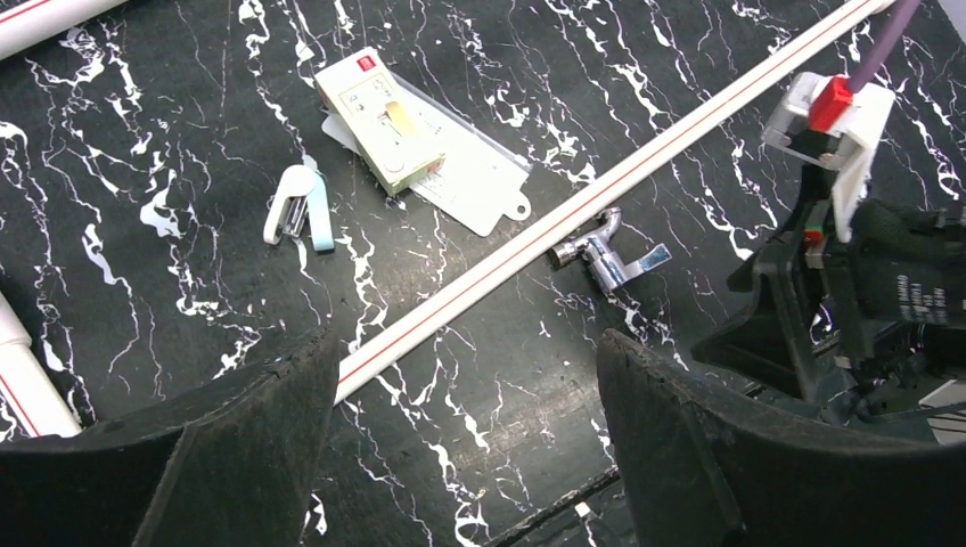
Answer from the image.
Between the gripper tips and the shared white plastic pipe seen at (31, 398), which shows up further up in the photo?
The gripper tips are further up in the photo.
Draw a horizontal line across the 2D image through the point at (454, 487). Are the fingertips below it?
No.
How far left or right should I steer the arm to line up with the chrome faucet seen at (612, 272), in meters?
My estimate is 0.12 meters right.
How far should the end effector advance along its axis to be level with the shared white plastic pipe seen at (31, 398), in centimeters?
Something like 7 centimeters.
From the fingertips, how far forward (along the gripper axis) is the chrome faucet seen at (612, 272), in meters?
0.19 meters.
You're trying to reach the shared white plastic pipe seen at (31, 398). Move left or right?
left
